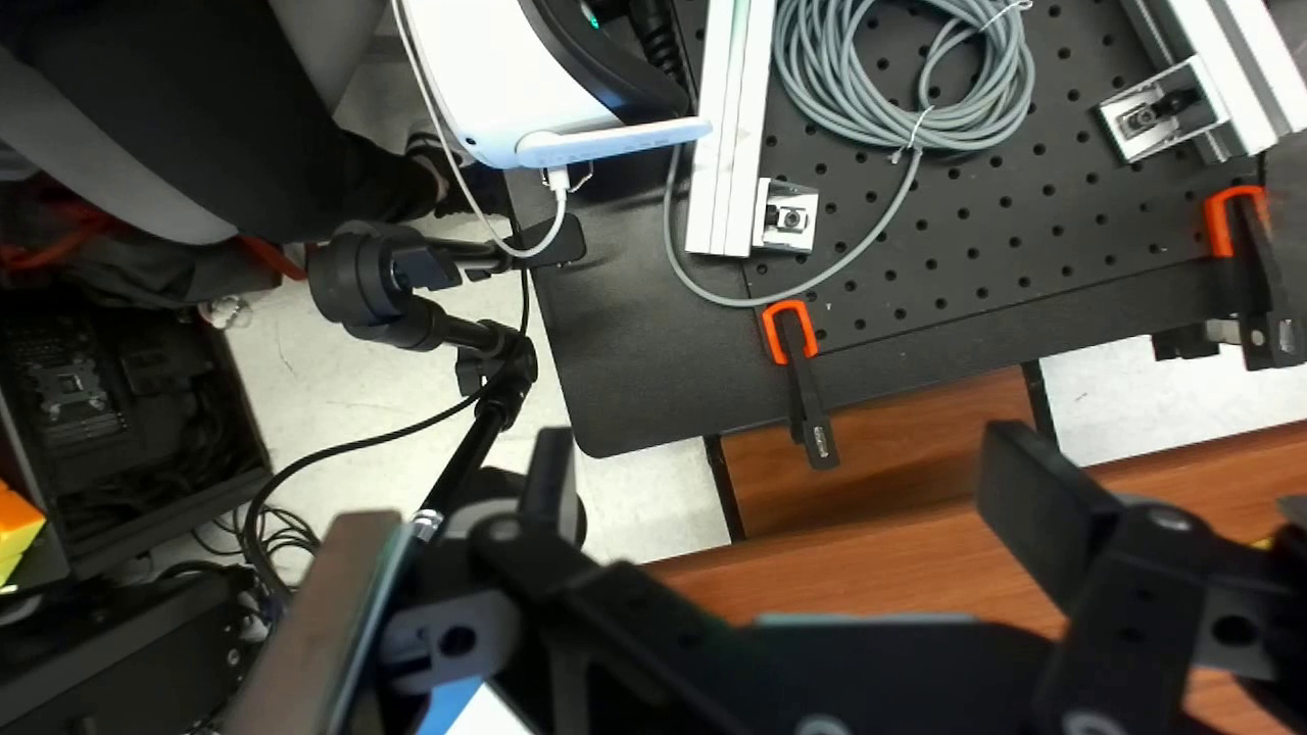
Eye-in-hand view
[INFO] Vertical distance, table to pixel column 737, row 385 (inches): 0.0
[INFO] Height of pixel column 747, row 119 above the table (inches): 1.3
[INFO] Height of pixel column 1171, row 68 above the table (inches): 1.2
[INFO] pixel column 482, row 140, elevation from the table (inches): 5.2
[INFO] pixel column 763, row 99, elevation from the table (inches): 1.3
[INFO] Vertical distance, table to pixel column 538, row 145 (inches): 5.2
